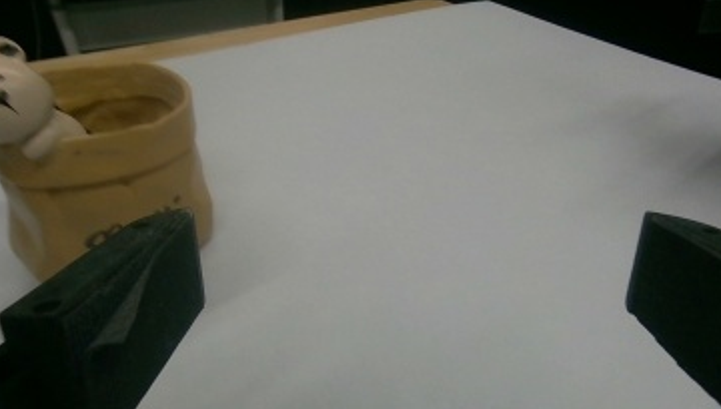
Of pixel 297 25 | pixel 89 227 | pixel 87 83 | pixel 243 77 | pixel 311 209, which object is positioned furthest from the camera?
pixel 297 25

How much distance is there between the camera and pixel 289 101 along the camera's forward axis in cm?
34.5

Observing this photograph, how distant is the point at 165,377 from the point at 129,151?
0.285 feet

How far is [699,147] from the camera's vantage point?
0.337 metres

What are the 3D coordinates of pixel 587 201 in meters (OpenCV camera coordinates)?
(0.144, -0.002, 0.271)

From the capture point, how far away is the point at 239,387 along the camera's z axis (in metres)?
0.165

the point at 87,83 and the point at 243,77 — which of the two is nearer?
the point at 87,83

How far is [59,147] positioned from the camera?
150 millimetres

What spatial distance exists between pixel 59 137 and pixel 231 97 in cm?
20.3

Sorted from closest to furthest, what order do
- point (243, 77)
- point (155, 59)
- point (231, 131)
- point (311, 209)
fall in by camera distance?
point (311, 209)
point (231, 131)
point (243, 77)
point (155, 59)

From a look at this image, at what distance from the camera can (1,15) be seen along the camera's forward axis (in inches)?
52.25

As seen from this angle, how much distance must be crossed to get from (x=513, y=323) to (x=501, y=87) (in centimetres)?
26.6

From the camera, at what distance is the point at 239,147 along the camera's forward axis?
0.290 m

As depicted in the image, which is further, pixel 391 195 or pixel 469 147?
pixel 469 147

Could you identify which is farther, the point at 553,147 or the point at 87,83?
the point at 553,147

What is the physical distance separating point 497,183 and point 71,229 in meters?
0.231

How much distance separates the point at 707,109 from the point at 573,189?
233 millimetres

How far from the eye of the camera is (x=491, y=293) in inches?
8.25

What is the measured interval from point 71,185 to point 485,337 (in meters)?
0.176

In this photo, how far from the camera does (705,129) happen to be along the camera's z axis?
36.3cm

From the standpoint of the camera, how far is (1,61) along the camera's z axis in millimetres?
137

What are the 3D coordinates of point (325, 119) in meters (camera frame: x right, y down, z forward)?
(-0.026, -0.064, 0.328)

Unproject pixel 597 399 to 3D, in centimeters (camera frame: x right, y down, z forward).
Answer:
(9.5, 7.8, 17.1)
